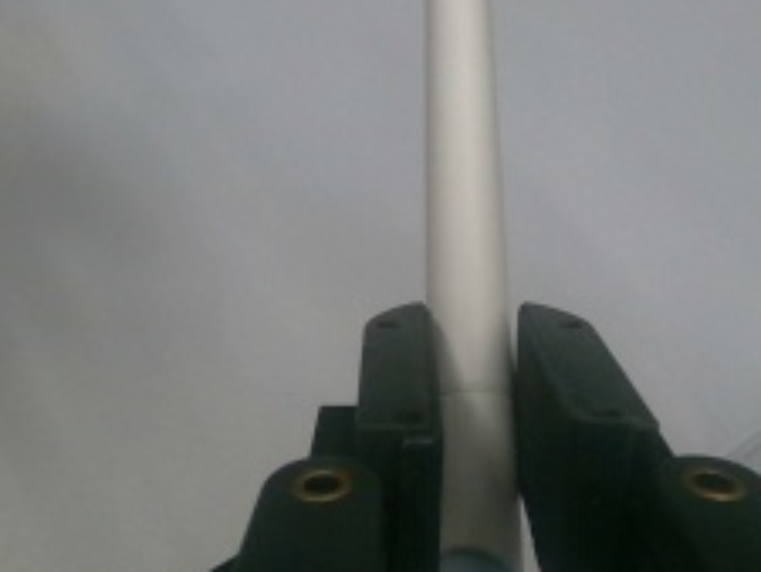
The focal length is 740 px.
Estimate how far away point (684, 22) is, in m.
0.336
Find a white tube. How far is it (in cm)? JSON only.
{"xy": [478, 516], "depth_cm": 8.2}
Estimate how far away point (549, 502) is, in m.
0.078
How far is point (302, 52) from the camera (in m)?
0.317
